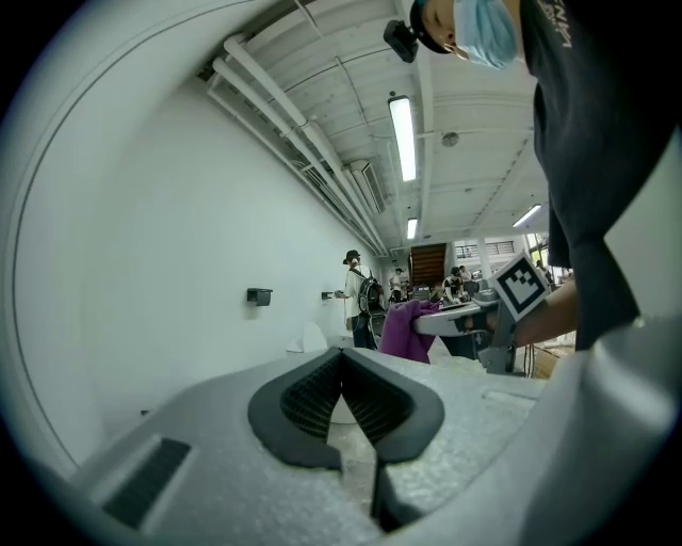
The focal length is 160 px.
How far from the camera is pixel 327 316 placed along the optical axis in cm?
227.8

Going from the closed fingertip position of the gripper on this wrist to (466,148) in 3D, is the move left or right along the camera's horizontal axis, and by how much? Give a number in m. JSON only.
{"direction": "right", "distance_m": 1.759}

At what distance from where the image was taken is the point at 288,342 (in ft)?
4.866

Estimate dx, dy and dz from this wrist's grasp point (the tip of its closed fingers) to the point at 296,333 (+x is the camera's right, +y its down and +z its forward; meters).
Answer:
(-0.492, 0.610, 1.511)

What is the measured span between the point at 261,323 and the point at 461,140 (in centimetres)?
318.7

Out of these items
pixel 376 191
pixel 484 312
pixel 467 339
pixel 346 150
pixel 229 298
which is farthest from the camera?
pixel 376 191

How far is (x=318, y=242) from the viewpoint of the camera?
7.297 feet

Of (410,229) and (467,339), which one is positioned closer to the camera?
(467,339)

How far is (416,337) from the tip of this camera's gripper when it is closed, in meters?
0.166

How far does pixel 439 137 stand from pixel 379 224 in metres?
2.656

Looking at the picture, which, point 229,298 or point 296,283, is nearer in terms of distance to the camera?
point 229,298

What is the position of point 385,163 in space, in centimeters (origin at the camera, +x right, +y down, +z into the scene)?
(64.2, -160.7, 209.6)

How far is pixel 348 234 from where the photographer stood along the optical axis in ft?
11.228

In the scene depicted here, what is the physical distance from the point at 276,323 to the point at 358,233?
292.5cm

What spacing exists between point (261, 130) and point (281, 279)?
1.610m

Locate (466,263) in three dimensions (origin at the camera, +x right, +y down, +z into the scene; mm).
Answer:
(4035, -240, 4477)

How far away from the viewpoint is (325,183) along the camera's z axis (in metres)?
2.137

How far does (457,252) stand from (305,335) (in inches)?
212.93

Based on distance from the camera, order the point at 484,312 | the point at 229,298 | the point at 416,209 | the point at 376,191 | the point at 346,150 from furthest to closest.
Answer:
the point at 416,209 > the point at 376,191 > the point at 346,150 > the point at 229,298 > the point at 484,312

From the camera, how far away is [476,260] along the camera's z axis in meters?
4.341

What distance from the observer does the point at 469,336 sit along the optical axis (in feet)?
0.647

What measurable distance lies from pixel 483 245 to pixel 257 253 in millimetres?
5964

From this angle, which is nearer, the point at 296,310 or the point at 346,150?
the point at 296,310

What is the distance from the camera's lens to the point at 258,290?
1134mm

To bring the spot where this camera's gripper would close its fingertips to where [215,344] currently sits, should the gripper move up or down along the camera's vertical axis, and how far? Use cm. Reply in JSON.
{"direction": "down", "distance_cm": 43.6}

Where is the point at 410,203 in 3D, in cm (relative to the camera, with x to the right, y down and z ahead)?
(144.1, -143.3, 307.9)

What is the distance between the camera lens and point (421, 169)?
6.902ft
